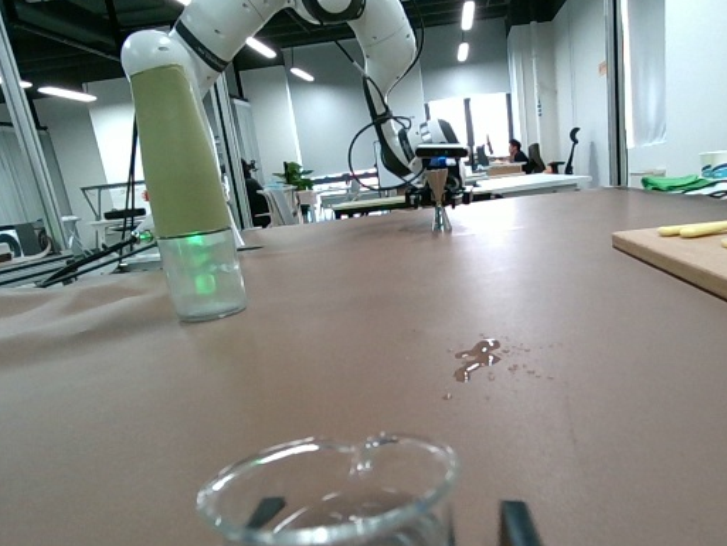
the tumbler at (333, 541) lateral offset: 1.5 centimetres left
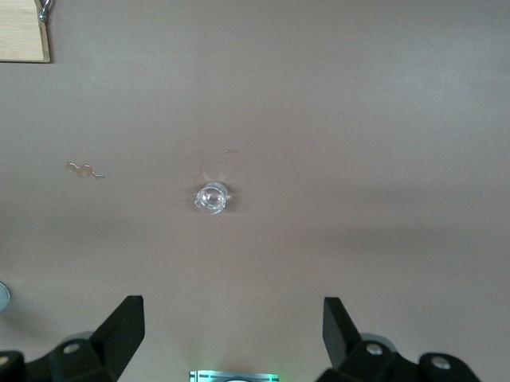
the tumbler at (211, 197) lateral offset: 7.0 centimetres left
